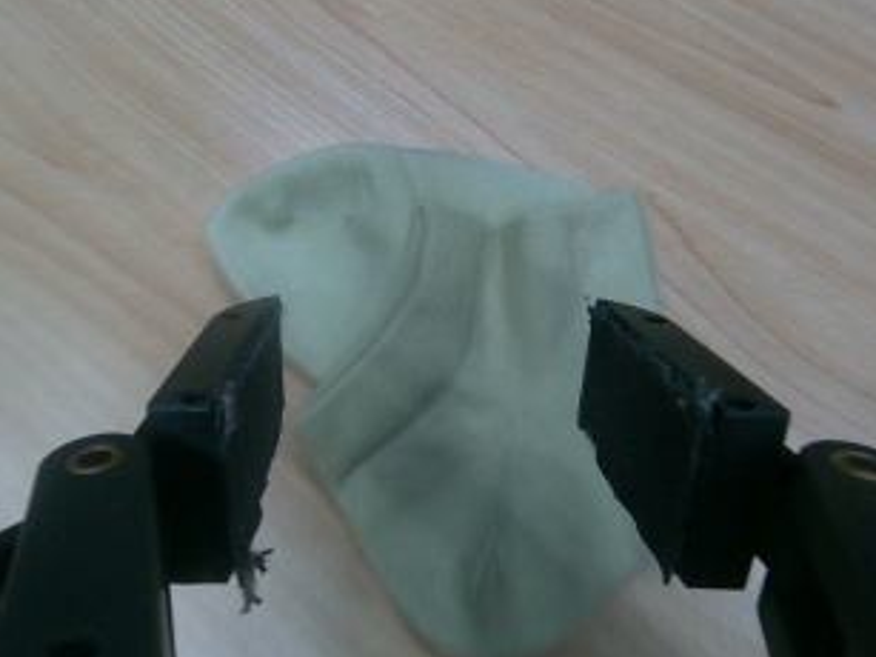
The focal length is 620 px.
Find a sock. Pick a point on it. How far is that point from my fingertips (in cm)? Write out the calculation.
Where the fingertips would meet: at (421, 355), depth ≈ 11.2 cm
Sock: at (438, 255), depth ≈ 14.3 cm
Forward = object depth - fingertip depth = 14.3 - 11.2 = 3.1 cm
Right of the fingertips ≈ 0.6 cm
Down from the fingertips ≈ -2.1 cm
Distance = sqrt(forward^2 + right^2 + down^2) = sqrt(3.1^2 + 0.6^2 + (-2.1)^2) = 3.8 cm
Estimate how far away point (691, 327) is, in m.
0.151
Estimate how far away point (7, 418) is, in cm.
14.8
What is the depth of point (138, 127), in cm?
17.6
